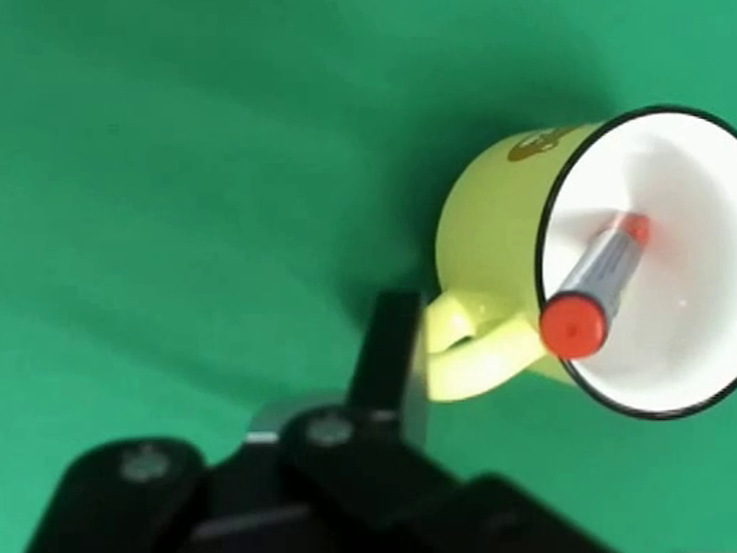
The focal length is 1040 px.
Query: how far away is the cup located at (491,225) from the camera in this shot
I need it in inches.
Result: Roughly 12.7 in from the viewpoint.
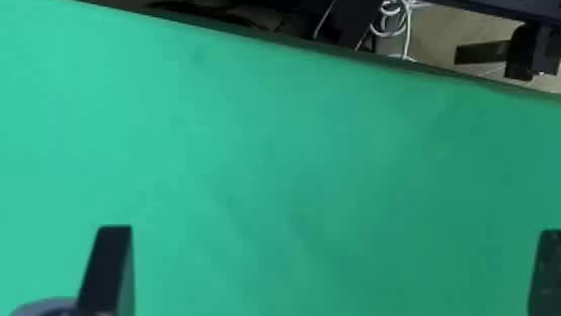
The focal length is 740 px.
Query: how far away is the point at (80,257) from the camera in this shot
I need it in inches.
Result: Roughly 19.6 in from the viewpoint.
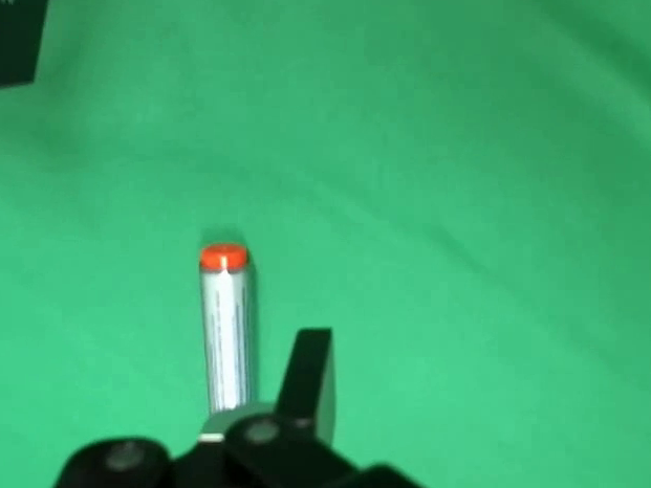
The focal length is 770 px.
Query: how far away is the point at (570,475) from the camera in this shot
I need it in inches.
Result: Roughly 13.3 in from the viewpoint.
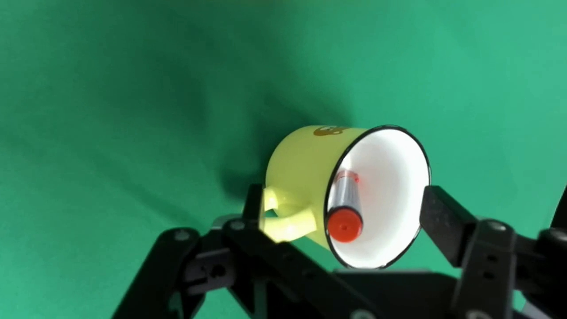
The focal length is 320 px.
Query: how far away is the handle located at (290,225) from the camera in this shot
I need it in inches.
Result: Roughly 7.4 in from the viewpoint.
